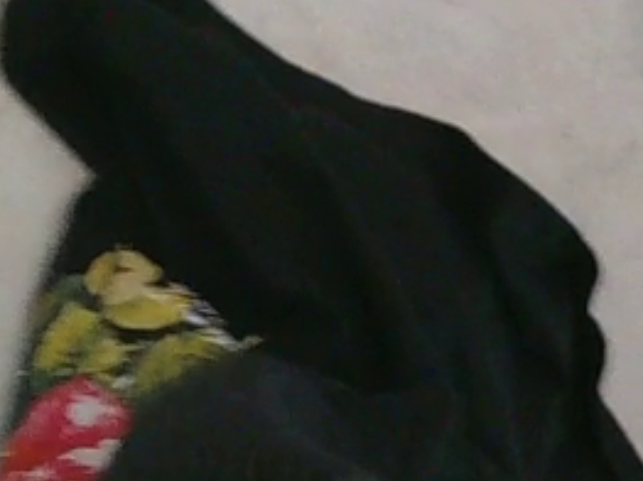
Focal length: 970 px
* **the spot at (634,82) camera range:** 24.9 in
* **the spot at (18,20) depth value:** 13.4 in
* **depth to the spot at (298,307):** 13.0 in
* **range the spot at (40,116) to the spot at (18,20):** 1.4 in
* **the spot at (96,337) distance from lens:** 11.9 in
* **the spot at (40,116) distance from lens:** 13.6 in
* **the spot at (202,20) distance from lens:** 15.6 in
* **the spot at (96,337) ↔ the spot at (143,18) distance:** 4.7 in
